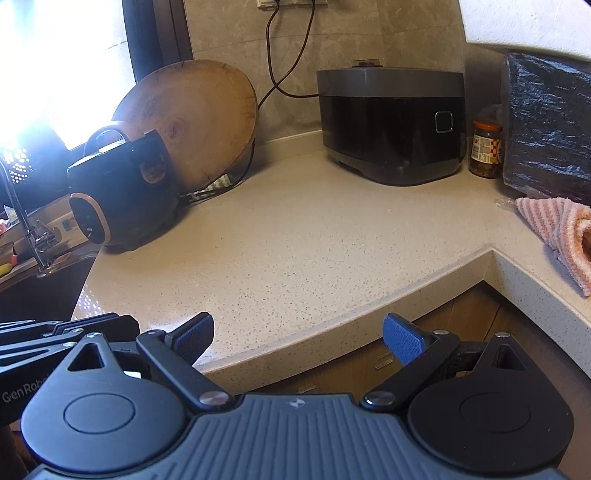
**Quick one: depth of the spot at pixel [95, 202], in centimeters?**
37.4

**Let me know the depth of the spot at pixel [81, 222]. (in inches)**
15.7

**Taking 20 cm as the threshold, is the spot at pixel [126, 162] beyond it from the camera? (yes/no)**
Yes.

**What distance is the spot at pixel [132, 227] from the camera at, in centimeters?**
43.0

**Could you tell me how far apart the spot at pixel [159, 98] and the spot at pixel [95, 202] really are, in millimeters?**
341

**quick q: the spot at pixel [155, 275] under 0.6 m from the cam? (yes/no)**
Yes.

